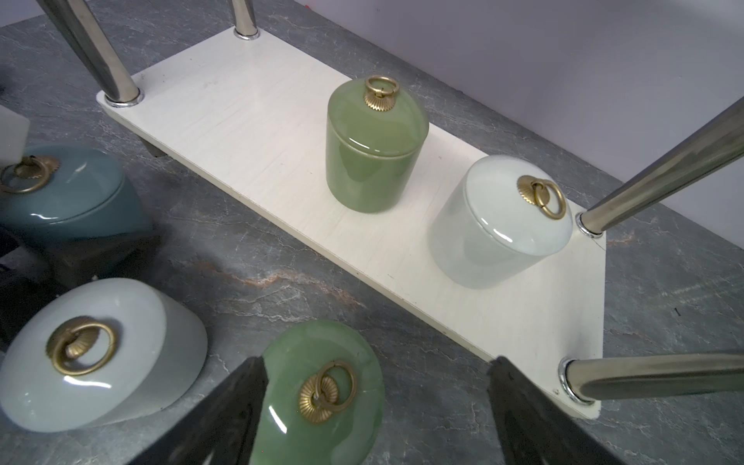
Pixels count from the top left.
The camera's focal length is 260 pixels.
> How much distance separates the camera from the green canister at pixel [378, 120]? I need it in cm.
17 centimeters
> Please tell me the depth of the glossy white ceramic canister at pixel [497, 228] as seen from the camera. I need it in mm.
157 millimeters
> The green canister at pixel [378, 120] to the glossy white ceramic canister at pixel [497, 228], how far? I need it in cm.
10 centimeters
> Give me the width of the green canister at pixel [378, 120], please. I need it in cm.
7 centimeters
